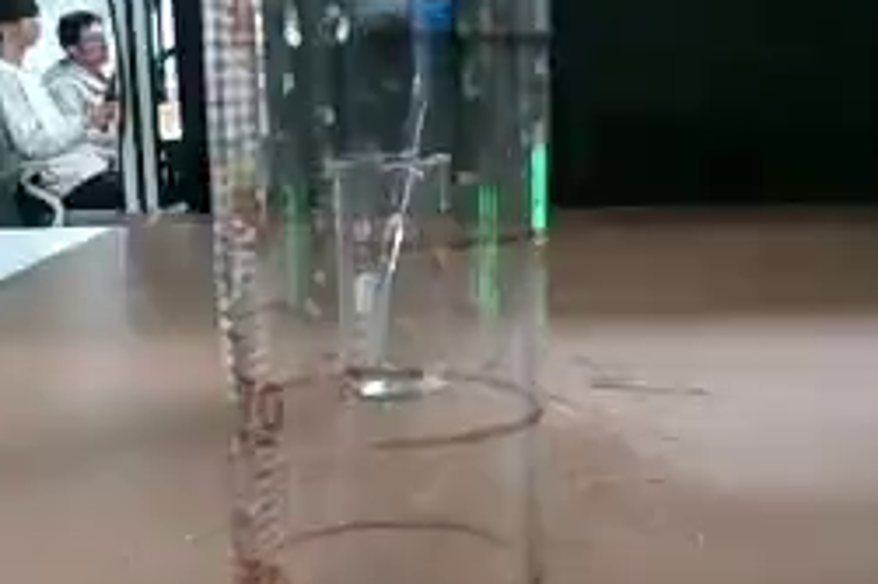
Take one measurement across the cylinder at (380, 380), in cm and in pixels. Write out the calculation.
Physical size: about 2.8 cm
Opposite edges: (232, 382), (533, 378)
Size in pixels = sqrt((533 - 232)^2 + (382 - 378)^2) = 301 px
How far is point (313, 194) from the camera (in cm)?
12.3
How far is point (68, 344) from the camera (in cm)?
85.7
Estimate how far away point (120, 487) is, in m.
0.556
